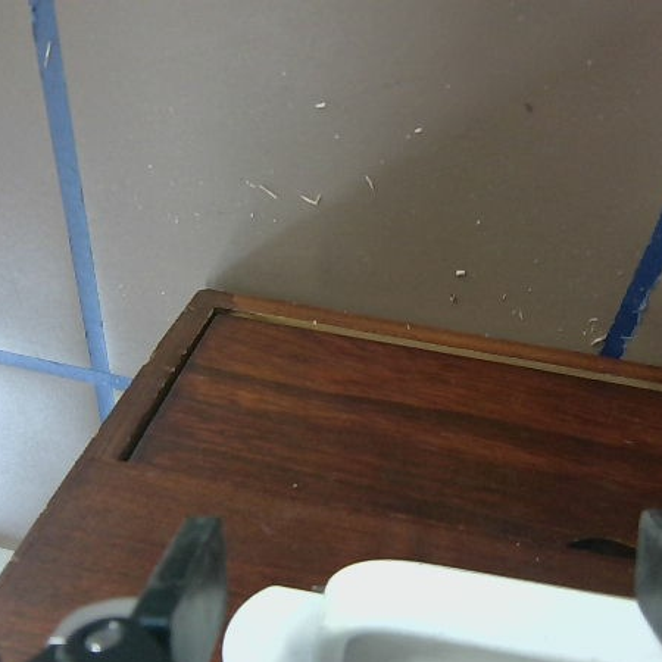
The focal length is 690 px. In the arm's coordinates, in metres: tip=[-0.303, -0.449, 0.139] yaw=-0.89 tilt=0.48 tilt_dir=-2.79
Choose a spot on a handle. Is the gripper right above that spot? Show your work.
Handle: pixel (484, 627)
Going straight down, the gripper lands at: (473, 229)
Offset right in the image: about 0.016 m
Offset up in the image: about -0.032 m
Image right, in the arm's axes = (cos(yaw), sin(yaw)) = (cos(-0.89), sin(-0.89)) = (0.629, -0.777)
Image up, in the arm's axes = (-sin(yaw), cos(yaw)) = (0.777, 0.629)
Move = offset right * image right + offset up * image up = 0.016 * (0.629, -0.777) + (-0.032) * (0.777, 0.629) = (-0.015, -0.033) m
Target = tip + move = (-0.303, -0.449) + (-0.015, -0.033) = (-0.318, -0.482) m
Distance to move = sqrt((-0.015)^2 + (-0.033)^2) = 0.036 m
Lined up (within 0.02 m)? 0.036 >= 0.02, so no
